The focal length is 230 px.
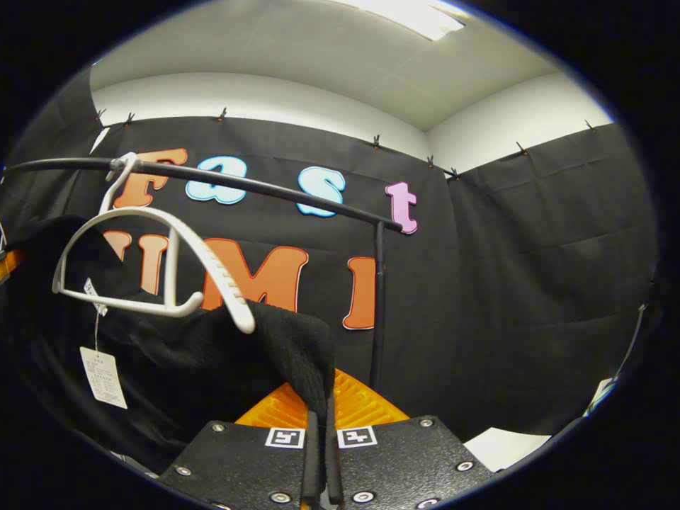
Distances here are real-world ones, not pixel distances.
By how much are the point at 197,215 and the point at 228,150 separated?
36.5 cm

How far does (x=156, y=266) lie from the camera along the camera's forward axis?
2.097 feet

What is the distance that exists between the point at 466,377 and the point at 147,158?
2080mm

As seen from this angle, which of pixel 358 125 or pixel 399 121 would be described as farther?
pixel 399 121

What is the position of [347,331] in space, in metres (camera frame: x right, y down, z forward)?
(0.035, 0.344, 0.852)

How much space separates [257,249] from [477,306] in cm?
118.9

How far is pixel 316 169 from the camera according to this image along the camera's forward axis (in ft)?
3.050

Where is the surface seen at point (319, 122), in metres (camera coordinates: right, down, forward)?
(-0.126, -1.176, 1.485)

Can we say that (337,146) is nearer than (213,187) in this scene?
No

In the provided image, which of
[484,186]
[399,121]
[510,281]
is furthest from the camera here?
[399,121]

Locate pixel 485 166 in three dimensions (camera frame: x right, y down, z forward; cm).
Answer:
(99.6, -66.8, 118.9)

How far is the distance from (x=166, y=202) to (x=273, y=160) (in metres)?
0.488

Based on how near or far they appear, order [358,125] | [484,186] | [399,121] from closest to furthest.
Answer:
[484,186], [358,125], [399,121]

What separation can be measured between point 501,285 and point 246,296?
1263 mm

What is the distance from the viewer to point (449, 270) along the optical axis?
1152 millimetres

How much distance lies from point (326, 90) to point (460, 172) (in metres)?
1.488

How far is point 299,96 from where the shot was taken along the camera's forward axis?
1466mm

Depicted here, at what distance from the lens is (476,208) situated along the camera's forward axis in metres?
1.217

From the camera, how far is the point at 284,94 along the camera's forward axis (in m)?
1.396

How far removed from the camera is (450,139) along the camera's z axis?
1876 millimetres

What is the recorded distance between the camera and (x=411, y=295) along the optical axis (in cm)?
101.0

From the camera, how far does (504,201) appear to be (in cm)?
105.5

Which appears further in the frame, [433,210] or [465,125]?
[465,125]
